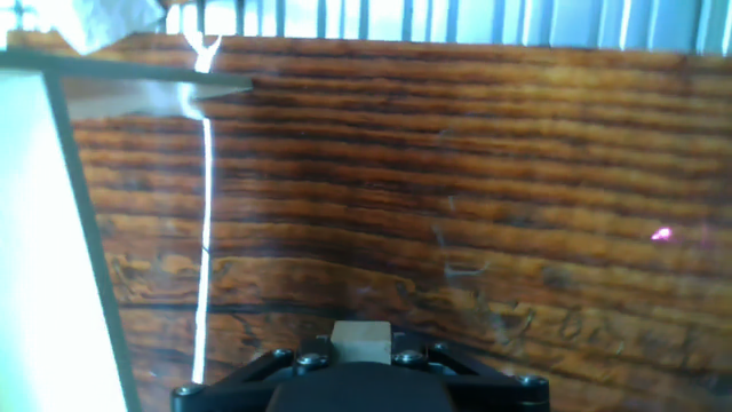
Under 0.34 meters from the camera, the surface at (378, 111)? No.
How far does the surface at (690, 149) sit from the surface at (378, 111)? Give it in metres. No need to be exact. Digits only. 0.27
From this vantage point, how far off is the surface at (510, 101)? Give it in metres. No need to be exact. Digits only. 0.46
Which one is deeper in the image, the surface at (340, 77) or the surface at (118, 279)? surface at (118, 279)
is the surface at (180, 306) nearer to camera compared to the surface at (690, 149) No.
